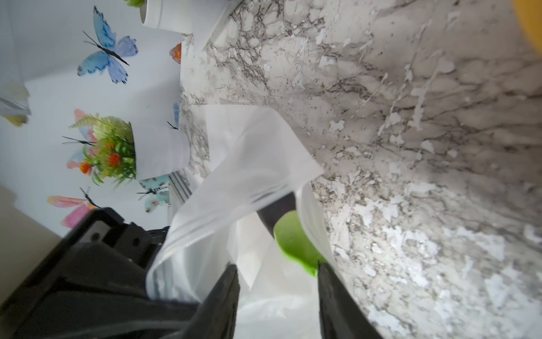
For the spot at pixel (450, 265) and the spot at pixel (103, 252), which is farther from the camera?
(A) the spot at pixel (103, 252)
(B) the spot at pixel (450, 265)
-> (B)
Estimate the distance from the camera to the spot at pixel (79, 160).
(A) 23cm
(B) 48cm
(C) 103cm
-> (B)
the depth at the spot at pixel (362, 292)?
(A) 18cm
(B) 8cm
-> (A)
